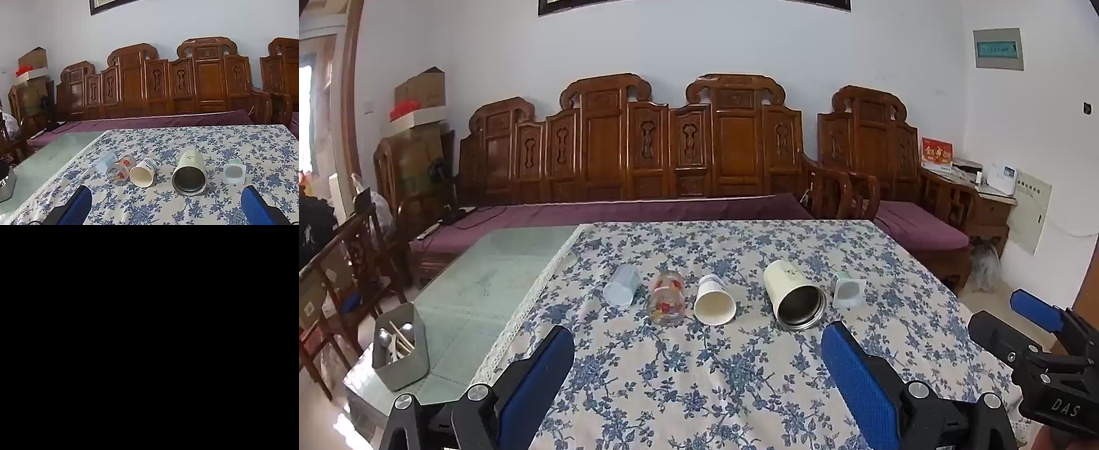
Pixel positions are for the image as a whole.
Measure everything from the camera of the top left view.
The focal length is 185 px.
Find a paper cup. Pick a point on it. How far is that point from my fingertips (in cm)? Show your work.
Where the fingertips would meet: at (167, 187), depth: about 12.9 cm
Paper cup: at (143, 172), depth: about 53.0 cm
Forward = object depth - fingertip depth = 53.0 - 12.9 = 40.1 cm
Right of the fingertips: about -6.9 cm
Down from the fingertips: about 6.9 cm
Distance = sqrt(forward^2 + right^2 + down^2) = sqrt(40.1^2 + (-6.9)^2 + 6.9^2) = 41.3 cm
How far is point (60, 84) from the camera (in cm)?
191.7
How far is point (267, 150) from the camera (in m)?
0.623
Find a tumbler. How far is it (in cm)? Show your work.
Location: (190, 174)
Edge pixels: (172, 176), (205, 170)
Size in the image = sqrt((205 - 172)^2 + (176 - 170)^2) = 34 px
Real size: about 8.9 cm
Distance from the camera = focal length * real size / size in the image = 185 * 8.9 / 34 = 48.4 cm
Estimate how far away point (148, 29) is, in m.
1.512
